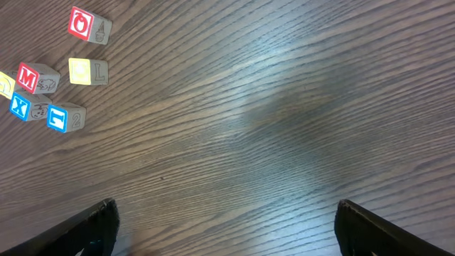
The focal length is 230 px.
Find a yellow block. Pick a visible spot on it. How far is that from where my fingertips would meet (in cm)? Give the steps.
Where the fingertips would meet: pixel (225, 211), depth ≈ 9.5 cm
Yellow block: pixel (79, 64), depth ≈ 26.8 cm
Forward = object depth - fingertip depth = 26.8 - 9.5 = 17.3 cm
Right of the fingertips ≈ -17.0 cm
Down from the fingertips ≈ -10.8 cm
Distance = sqrt(forward^2 + right^2 + down^2) = sqrt(17.3^2 + (-17.0)^2 + (-10.8)^2) = 26.6 cm
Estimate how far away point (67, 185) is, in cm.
35.3
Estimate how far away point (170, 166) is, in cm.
30.3
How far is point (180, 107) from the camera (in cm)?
28.3
